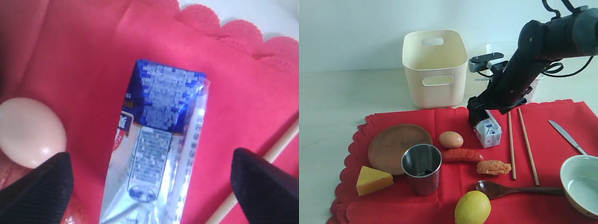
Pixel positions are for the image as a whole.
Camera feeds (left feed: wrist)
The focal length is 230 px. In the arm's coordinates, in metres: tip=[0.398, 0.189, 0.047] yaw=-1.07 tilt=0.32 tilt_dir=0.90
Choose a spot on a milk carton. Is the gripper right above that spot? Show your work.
Milk carton: at (159, 140)
Where the gripper would land: (153, 160)
Offset right in the image ≈ 0.003 m
Offset up in the image ≈ 0.011 m
Image right, in the arm's axes = (cos(yaw), sin(yaw)) = (cos(-1.07), sin(-1.07)) = (0.480, -0.877)
Image up, in the arm's axes = (-sin(yaw), cos(yaw)) = (0.877, 0.480)
Move = offset right · image right + offset up · image up = 0.003 · (0.480, -0.877) + 0.011 · (0.877, 0.480) = (0.011, 0.003) m
Goal = tip + move = (0.398, 0.189) + (0.011, 0.003) = (0.409, 0.192) m
Length of the move = √(0.011² + 0.003²) = 0.011 m
Lined up (within 0.02 m)? 0.011 < 0.02, so yes
